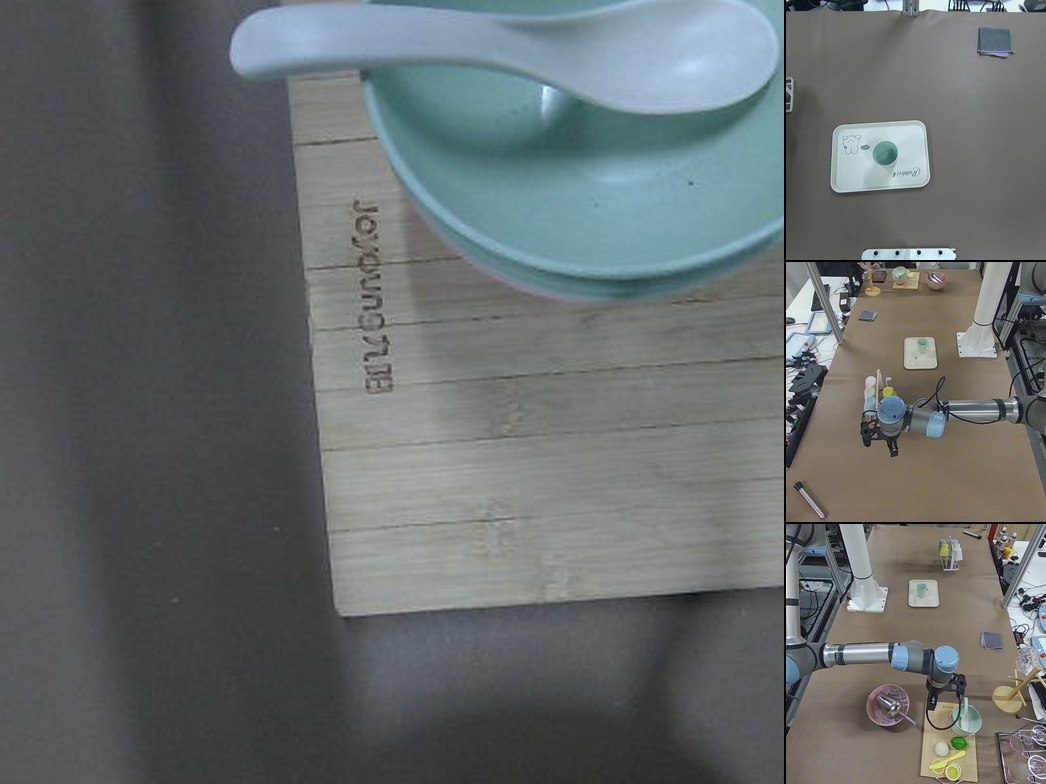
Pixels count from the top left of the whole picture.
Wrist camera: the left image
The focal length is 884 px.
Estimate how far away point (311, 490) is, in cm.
34.6
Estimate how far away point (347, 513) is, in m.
0.331
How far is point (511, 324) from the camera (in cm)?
32.3
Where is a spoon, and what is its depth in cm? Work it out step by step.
Location: (637, 104)
Edge pixels: (230, 52), (778, 52)
Span in the image = 778 − 230 = 548 px
Physical span ≈ 14.8 cm
Distance from the camera = focal length × physical span ÷ span in the image = 884 × 14.8 ÷ 548 = 23.9 cm
